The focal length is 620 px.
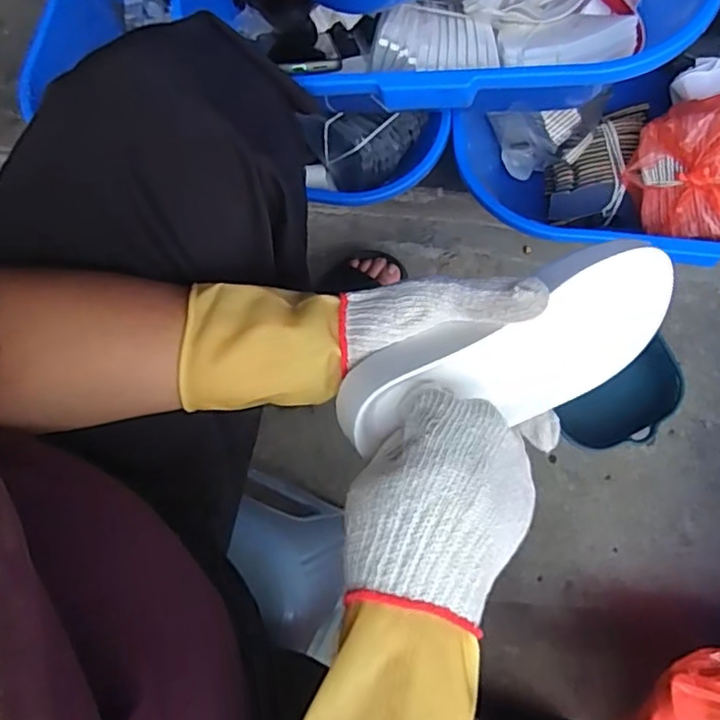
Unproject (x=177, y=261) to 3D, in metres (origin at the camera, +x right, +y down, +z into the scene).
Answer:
(-0.122, -0.068, 0.428)

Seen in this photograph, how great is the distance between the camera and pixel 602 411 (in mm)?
788

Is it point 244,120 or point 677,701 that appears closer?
point 244,120

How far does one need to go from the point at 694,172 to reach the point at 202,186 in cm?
54.4

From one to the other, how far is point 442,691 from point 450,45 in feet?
1.754

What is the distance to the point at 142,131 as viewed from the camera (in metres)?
0.423

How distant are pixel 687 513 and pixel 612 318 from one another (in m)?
0.537

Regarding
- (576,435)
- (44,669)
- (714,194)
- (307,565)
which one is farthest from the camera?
(576,435)

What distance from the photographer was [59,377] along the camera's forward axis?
360mm

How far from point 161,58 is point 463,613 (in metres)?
0.396

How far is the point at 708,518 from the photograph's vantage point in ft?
2.673

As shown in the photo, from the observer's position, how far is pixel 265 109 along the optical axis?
17.03 inches

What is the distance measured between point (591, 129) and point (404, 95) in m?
0.316

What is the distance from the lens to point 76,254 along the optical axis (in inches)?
16.53

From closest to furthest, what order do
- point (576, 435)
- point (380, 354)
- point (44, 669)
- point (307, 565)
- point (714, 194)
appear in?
point (44, 669), point (380, 354), point (307, 565), point (714, 194), point (576, 435)

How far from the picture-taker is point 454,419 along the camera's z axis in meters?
0.343

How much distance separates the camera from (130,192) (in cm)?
42.3

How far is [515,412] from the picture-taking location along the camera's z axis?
16.80 inches

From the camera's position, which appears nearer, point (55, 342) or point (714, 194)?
point (55, 342)

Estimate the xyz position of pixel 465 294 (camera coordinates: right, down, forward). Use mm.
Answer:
(66, -41, 382)

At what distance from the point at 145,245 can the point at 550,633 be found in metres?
0.683

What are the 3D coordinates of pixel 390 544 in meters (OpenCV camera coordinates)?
(0.016, 0.090, 0.316)

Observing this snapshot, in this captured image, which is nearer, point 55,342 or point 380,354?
point 55,342
